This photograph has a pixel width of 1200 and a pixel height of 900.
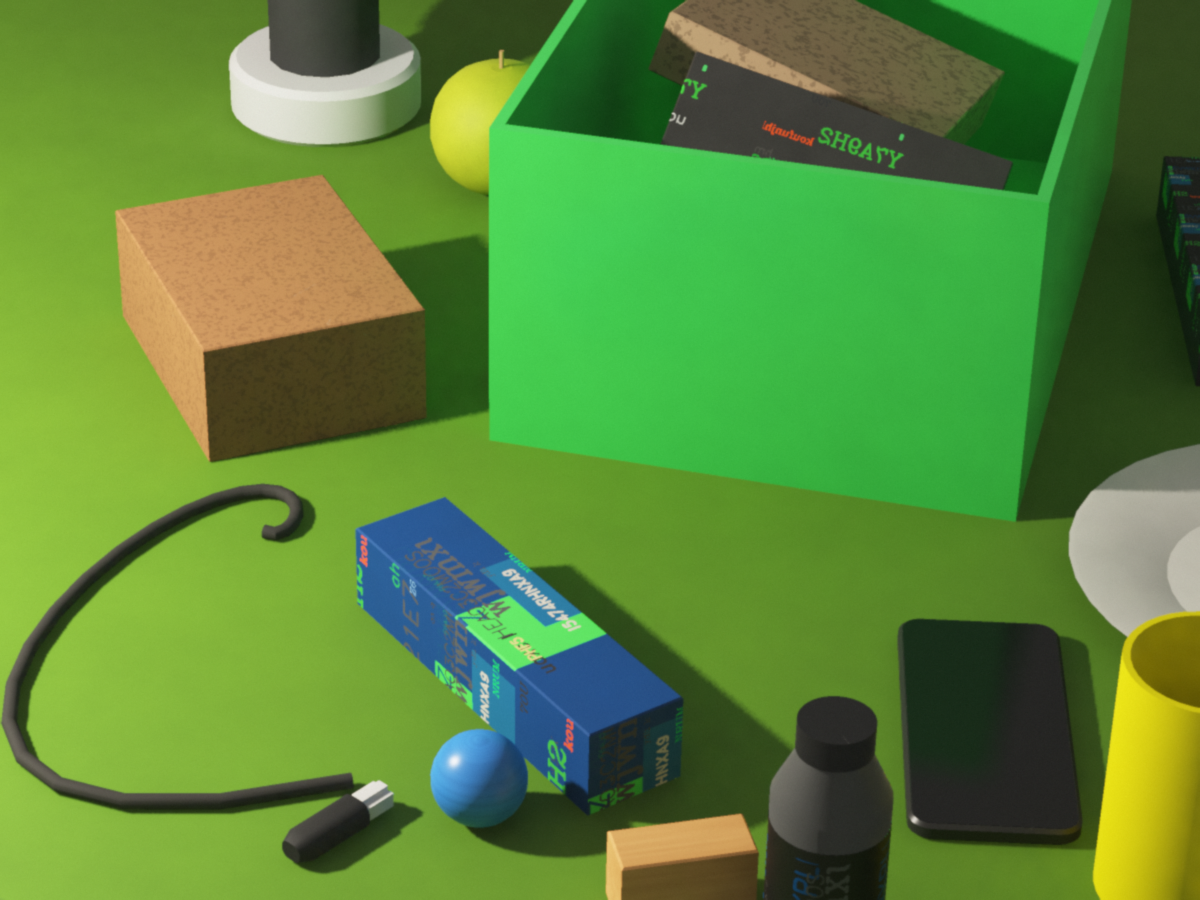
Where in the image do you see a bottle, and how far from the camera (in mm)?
(830, 809), 1158 mm

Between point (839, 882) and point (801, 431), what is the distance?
35.7 cm

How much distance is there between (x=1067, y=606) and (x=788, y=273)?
0.199 metres

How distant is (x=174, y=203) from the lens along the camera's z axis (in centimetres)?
160.4

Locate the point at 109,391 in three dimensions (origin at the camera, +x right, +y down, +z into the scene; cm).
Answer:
(-24.6, -2.9, 156.7)

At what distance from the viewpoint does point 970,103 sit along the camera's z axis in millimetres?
1620

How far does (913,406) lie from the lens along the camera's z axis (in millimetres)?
1462

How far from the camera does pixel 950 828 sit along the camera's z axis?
1.274 m

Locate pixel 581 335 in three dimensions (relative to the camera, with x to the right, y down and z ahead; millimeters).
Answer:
(-9, -55, 1489)

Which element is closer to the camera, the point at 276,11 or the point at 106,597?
the point at 106,597

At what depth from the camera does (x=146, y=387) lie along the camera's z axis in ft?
5.154

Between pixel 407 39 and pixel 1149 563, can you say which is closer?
pixel 1149 563

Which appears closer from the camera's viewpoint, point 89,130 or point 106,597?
point 106,597

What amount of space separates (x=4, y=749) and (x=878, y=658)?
38.2cm

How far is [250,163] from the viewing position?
1.783m

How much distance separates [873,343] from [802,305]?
37 mm

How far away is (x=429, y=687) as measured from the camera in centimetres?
136.1

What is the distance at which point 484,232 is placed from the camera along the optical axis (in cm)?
171.7
